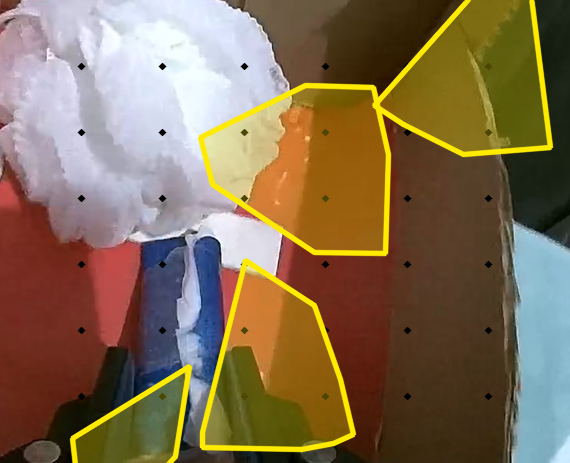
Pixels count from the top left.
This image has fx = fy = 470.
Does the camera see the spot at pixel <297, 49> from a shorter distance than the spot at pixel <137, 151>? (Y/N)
N
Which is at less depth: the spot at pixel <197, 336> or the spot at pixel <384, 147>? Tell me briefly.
Going with the spot at pixel <197, 336>.
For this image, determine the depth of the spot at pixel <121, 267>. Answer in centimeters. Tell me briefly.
14.4 centimeters from the camera.
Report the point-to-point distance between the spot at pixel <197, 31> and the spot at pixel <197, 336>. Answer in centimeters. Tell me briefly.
Straight line: 7.8 centimeters.
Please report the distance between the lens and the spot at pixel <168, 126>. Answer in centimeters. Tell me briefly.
Somewhere near 11.2 centimeters.
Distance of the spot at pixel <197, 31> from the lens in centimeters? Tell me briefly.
About 11.3 centimeters.
